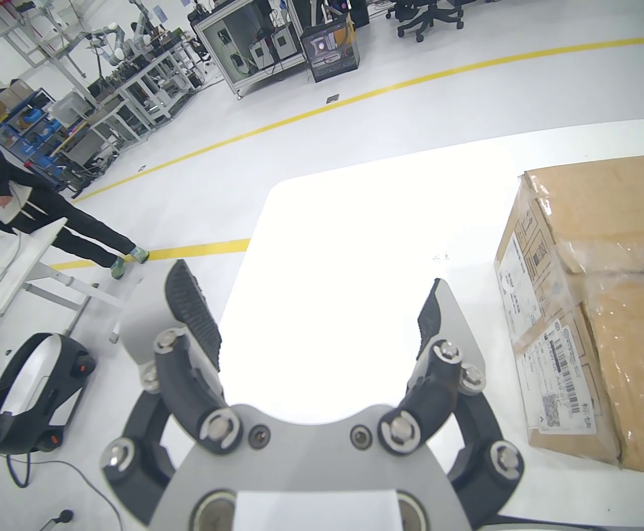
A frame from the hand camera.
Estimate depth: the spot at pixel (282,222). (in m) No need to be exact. 0.57 m
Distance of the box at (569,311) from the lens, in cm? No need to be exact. 17 cm
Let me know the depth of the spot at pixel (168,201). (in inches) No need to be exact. 88 in
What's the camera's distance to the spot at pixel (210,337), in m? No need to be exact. 0.10 m
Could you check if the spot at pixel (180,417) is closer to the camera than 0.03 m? No
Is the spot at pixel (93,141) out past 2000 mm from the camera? Yes
